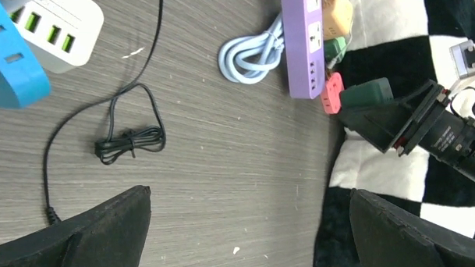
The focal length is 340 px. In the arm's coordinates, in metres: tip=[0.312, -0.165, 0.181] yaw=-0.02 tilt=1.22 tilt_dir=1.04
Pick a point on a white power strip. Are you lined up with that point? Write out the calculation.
White power strip: pixel (58, 21)
Spot straight below the gripper: (70, 189)
Offset right in the image: about -0.029 m
Offset up in the image: about 0.106 m
Image right, in the arm's axes = (cos(yaw), sin(yaw)) = (cos(-0.02), sin(-0.02)) = (1.000, -0.020)
Image up, in the arm's axes = (-sin(yaw), cos(yaw)) = (0.020, 1.000)
Move = offset right * image right + offset up * image up = -0.029 * (1.000, -0.020) + 0.106 * (0.020, 1.000) = (-0.027, 0.107) m
New position = tip + move = (0.312, -0.165) + (-0.027, 0.107) = (0.285, -0.058) m
Length of the move = sqrt((-0.027)^2 + 0.107^2) = 0.110 m
Lined up (within 0.02 m)? 0.110 >= 0.02, so no
